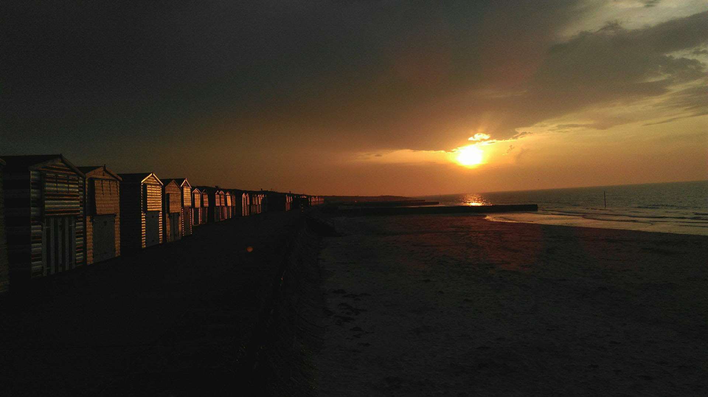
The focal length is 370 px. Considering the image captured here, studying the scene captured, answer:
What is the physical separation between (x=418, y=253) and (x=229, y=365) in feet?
64.9

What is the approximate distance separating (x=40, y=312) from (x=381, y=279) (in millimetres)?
12346

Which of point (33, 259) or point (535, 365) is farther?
point (33, 259)

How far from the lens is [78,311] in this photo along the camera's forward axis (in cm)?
999

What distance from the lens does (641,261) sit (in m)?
20.6

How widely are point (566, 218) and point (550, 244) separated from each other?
34.9 meters

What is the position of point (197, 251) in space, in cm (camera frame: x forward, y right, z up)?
(2147, -916, -307)

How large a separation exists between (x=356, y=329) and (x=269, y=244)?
44.7ft

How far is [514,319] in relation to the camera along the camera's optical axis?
1175cm

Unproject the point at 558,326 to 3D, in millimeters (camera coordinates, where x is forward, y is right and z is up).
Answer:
(11125, 6177, -3867)

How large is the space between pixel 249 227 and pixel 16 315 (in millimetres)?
28739

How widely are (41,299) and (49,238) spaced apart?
173 inches

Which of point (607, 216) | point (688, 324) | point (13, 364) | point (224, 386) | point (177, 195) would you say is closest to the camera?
point (224, 386)

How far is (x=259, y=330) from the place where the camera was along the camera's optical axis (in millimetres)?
7840

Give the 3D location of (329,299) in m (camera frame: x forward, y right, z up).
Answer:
(14.38, -0.97, -3.96)

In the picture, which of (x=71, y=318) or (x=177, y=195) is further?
(x=177, y=195)

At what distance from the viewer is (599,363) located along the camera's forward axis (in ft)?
28.8

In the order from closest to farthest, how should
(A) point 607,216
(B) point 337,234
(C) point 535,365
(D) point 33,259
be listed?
(C) point 535,365 → (D) point 33,259 → (B) point 337,234 → (A) point 607,216

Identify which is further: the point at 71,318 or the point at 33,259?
the point at 33,259

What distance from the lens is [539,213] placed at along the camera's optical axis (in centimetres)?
7712

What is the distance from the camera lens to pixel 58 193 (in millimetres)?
15406

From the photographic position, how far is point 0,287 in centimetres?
1213

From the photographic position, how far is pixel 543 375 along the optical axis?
27.2ft
